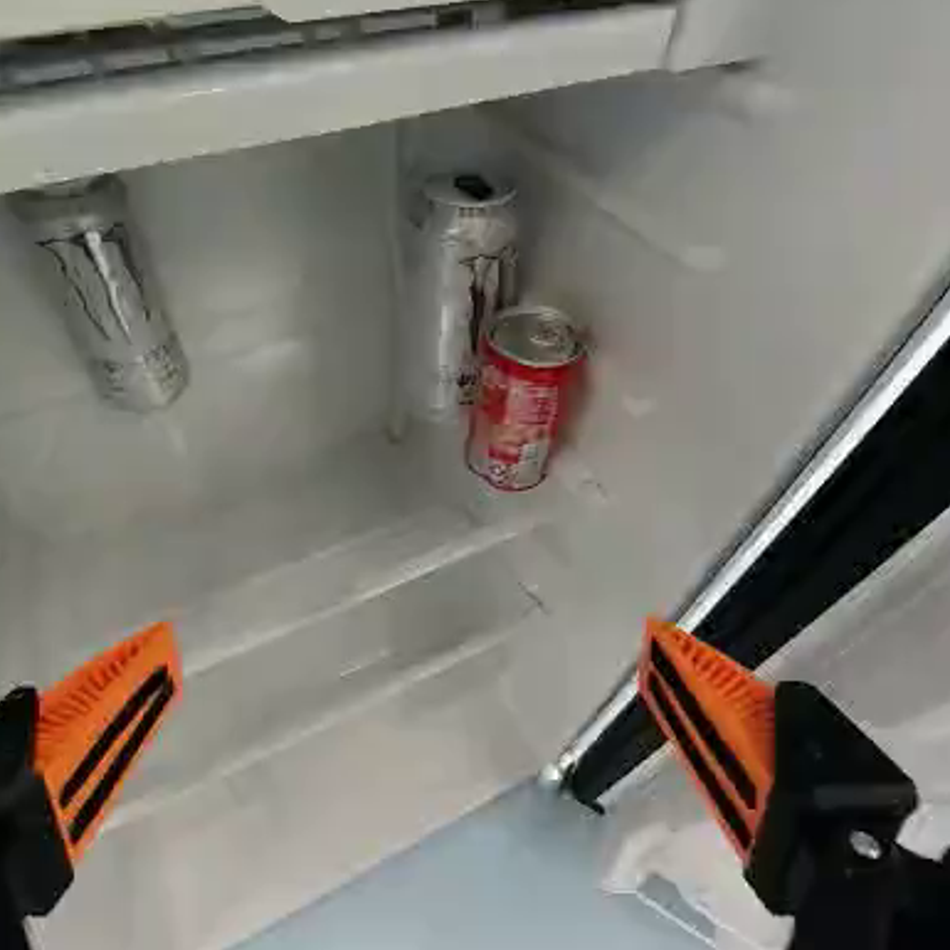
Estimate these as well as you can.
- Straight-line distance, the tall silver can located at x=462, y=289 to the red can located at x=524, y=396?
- Looks like 7.1cm.
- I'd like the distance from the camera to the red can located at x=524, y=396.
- It's about 31.5cm away.
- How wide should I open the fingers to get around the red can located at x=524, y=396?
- The red can located at x=524, y=396: about 5.1cm.
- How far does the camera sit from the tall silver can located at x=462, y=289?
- Approximately 33.0cm.
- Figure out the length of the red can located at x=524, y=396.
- Maybe 11.1cm.
